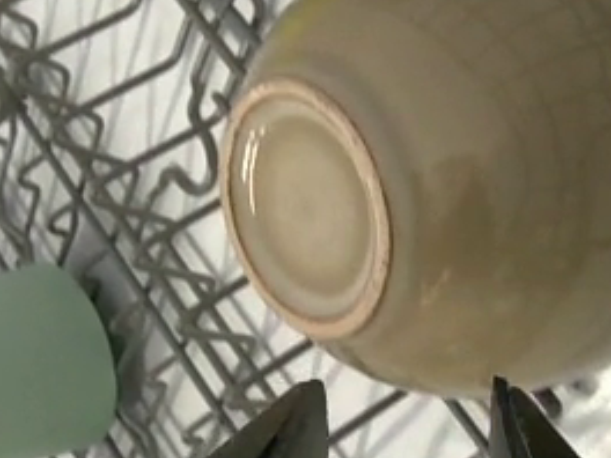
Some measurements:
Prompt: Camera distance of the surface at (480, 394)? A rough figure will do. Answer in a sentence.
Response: Along the camera's viewing axis, the surface at (480, 394) is 19 cm out.

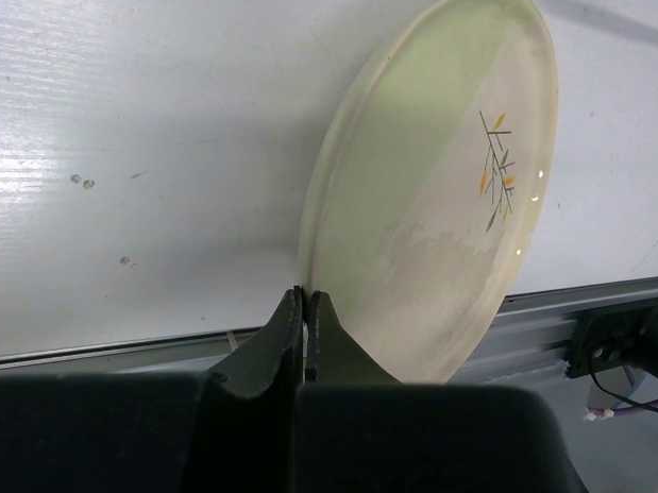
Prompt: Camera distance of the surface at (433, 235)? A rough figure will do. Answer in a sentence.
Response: Along the camera's viewing axis, the surface at (433, 235) is 23 cm out.

